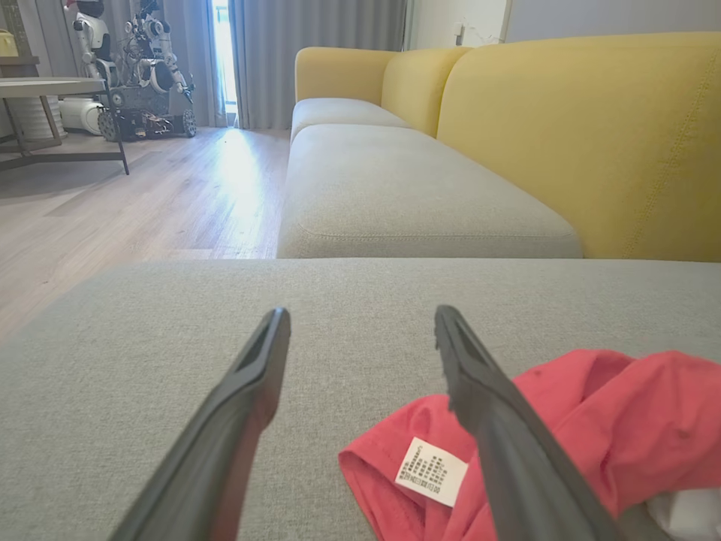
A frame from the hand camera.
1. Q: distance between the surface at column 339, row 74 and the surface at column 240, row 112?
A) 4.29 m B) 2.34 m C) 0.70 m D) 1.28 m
D
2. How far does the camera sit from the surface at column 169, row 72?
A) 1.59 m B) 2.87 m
B
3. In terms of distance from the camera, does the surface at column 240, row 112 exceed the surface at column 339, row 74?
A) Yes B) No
A
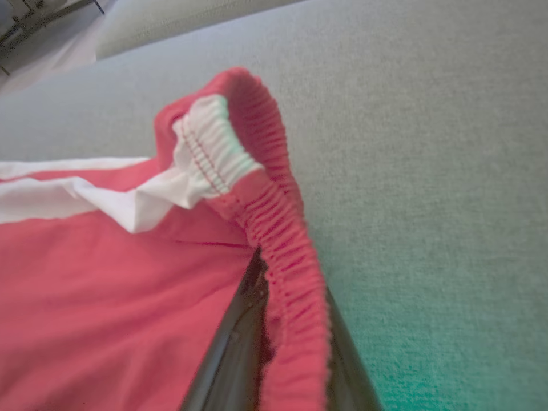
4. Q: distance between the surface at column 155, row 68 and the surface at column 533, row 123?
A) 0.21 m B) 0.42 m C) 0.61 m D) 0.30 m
D
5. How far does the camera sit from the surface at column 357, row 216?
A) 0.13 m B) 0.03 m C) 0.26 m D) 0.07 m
A
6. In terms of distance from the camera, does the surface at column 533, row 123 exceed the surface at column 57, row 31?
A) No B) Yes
A
